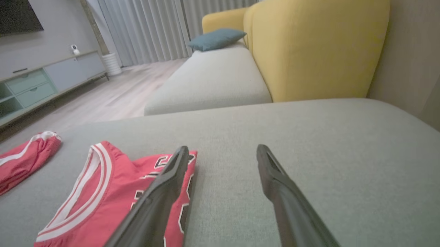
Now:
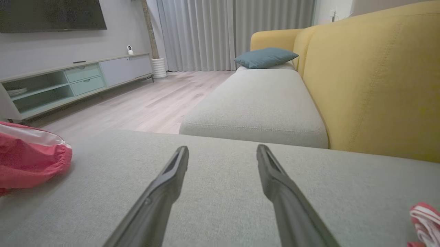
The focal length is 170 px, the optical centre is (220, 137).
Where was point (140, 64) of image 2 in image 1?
[89, 63]
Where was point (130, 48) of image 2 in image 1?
[75, 48]
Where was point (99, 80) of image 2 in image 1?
[48, 87]
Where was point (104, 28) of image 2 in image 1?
[40, 29]
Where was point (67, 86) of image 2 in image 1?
[13, 99]
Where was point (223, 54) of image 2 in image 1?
[177, 41]
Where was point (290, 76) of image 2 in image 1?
[241, 53]
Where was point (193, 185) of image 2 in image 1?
[159, 143]
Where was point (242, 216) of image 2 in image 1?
[198, 151]
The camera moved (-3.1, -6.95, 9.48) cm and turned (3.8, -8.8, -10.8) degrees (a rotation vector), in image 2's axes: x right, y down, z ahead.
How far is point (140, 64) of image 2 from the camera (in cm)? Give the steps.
In image 1: (89, 63)
Lens distortion: small
Without the rotation = (89, 63) rotated by (-3.8, 8.8, 10.8) degrees = (142, 64)
Shift in x = 142 - 140 = 2 px, too small to triangulate
Depth: about 271.1 cm
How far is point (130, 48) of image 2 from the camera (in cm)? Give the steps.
In image 1: (75, 48)
Lens distortion: too large to triangulate
Depth: about 279.6 cm
